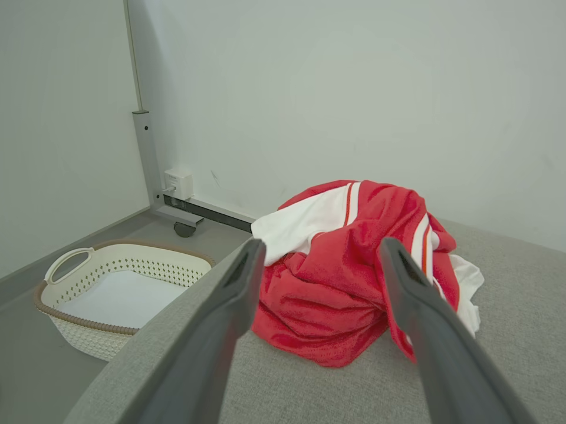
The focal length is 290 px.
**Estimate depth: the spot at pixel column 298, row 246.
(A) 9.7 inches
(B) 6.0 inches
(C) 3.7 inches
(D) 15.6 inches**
(A) 9.7 inches

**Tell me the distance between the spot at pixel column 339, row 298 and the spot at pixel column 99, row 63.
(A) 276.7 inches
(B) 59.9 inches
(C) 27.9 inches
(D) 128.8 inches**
(C) 27.9 inches

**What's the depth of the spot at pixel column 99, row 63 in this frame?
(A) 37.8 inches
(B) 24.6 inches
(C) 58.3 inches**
(B) 24.6 inches

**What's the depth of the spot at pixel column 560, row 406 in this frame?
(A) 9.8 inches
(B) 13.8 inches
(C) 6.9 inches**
(C) 6.9 inches

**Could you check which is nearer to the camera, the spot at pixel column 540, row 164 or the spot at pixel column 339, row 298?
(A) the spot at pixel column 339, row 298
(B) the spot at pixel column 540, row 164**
(A) the spot at pixel column 339, row 298

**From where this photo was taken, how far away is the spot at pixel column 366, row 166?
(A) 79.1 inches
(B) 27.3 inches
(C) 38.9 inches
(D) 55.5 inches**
(B) 27.3 inches

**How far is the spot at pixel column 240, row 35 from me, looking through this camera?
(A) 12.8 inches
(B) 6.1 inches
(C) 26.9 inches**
(C) 26.9 inches

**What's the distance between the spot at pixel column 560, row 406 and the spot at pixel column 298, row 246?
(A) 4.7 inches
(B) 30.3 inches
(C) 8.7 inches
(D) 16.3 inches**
(C) 8.7 inches

